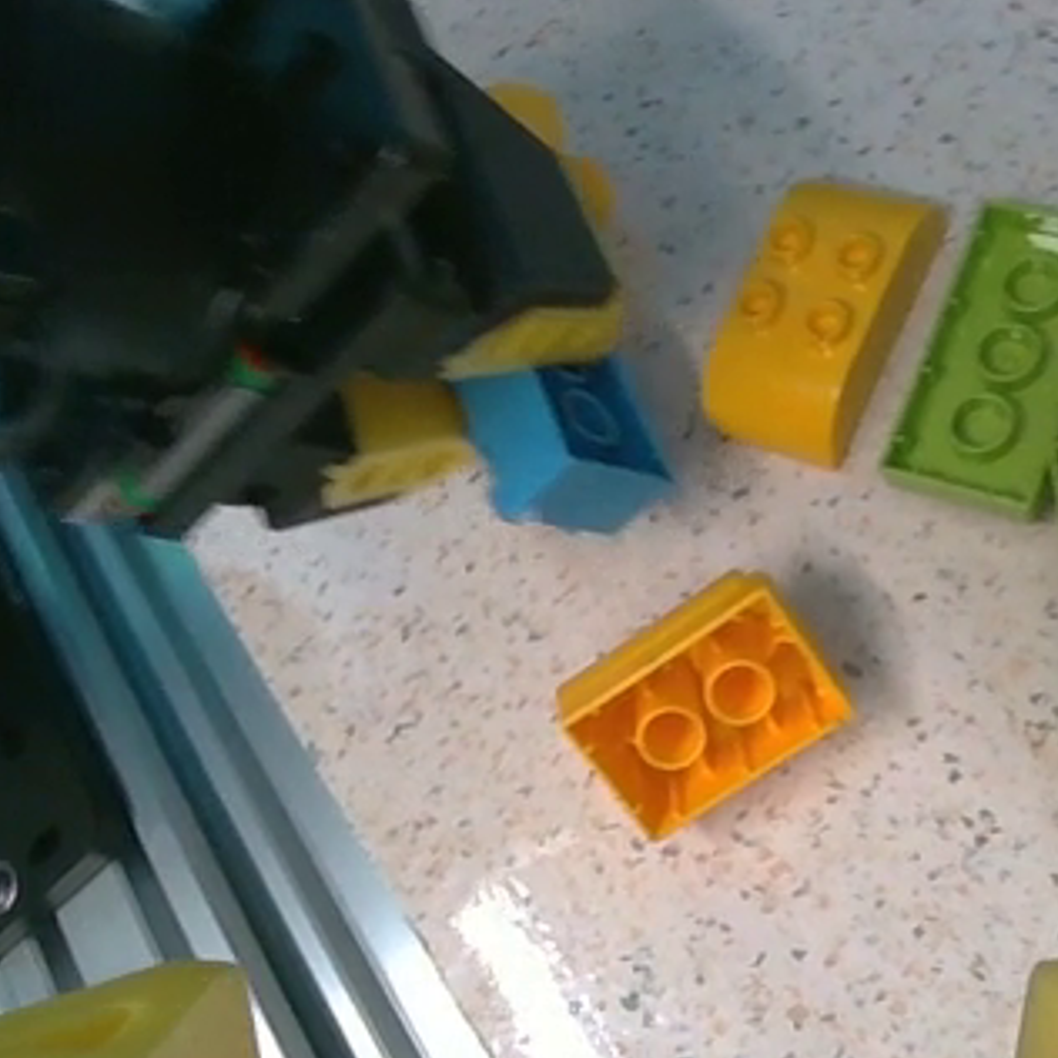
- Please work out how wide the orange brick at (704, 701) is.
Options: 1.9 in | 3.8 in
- 1.9 in
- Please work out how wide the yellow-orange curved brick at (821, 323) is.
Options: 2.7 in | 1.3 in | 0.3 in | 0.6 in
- 1.3 in
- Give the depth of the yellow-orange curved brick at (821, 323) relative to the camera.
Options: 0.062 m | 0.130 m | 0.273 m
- 0.273 m
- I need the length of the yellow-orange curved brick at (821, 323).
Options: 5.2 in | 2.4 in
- 2.4 in
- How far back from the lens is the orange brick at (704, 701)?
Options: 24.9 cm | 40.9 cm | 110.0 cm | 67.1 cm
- 24.9 cm
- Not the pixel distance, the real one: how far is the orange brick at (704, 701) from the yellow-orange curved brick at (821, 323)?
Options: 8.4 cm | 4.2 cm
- 8.4 cm
